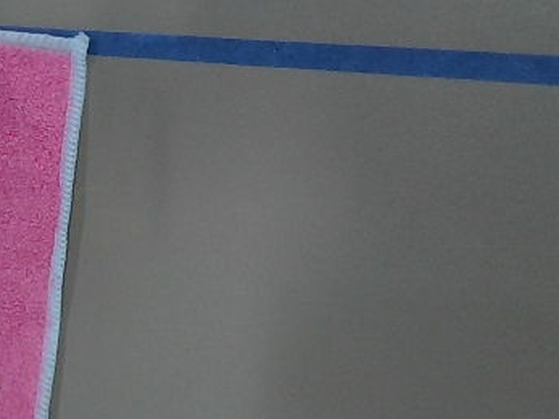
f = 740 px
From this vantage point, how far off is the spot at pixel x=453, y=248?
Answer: Roughly 276 mm
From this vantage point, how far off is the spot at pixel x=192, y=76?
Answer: Roughly 297 mm
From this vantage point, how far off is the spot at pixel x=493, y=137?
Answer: Roughly 271 mm
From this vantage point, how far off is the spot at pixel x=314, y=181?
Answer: Roughly 287 mm
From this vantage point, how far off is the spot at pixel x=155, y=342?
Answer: Roughly 306 mm
